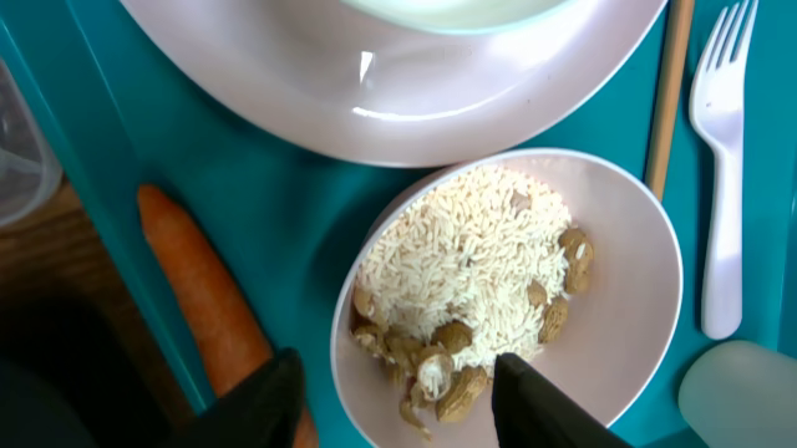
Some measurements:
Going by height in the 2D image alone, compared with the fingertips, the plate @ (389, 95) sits higher.
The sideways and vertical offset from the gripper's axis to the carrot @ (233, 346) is 2 inches left and 1 inch down.
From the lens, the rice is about 6 inches away.
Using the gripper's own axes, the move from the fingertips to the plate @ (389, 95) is 0 inches left, 2 inches up and 3 inches forward.
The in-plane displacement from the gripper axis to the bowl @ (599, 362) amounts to 3 inches right and 2 inches down.
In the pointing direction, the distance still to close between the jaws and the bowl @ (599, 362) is 2 inches.
